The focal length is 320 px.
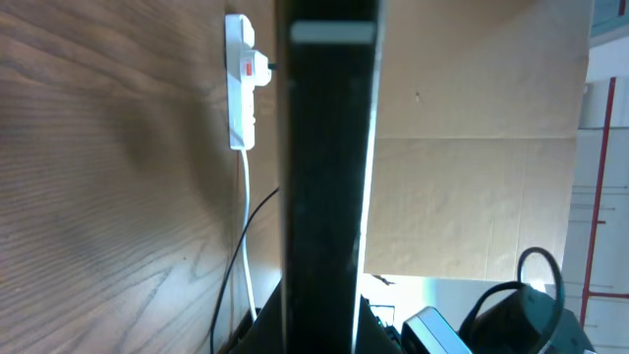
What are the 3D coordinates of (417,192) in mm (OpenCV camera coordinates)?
(295, 42, 942)

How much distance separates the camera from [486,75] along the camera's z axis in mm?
852

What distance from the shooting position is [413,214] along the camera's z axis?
956mm

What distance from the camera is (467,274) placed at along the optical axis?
0.956 metres

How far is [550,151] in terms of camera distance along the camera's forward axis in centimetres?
85.9

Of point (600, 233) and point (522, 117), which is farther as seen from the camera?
point (600, 233)

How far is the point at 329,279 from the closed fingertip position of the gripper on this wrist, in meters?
0.044

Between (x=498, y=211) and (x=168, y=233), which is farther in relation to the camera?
(x=498, y=211)

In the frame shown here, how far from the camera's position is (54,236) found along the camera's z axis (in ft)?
0.703

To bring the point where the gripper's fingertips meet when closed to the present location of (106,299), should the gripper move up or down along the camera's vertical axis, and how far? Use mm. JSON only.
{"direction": "down", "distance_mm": 67}

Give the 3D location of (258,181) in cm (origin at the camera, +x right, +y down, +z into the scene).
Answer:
(-12.6, 0.8, 69.5)

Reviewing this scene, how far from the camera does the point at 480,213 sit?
0.920 meters

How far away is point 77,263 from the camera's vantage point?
0.765 ft

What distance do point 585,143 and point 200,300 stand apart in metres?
3.666

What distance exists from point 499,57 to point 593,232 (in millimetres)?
3198

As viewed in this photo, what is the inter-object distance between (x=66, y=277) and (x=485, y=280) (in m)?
1.021

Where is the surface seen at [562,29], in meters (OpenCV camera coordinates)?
(0.626, -0.379, 0.805)

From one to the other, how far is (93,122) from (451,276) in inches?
38.98

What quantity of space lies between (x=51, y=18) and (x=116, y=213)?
0.150 meters

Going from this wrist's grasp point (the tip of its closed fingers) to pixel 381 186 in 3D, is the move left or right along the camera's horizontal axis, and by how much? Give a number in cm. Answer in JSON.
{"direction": "right", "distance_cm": 19.5}

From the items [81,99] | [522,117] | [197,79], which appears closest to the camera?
[81,99]

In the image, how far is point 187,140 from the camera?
38.6 cm

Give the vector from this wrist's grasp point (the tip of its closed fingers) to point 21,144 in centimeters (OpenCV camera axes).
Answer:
(-17.9, -5.4, 9.6)

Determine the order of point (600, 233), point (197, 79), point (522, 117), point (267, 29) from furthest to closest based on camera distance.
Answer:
point (600, 233)
point (522, 117)
point (267, 29)
point (197, 79)

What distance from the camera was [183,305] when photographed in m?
0.383

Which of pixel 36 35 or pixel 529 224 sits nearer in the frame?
pixel 36 35

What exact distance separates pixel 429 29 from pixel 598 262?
3493 mm
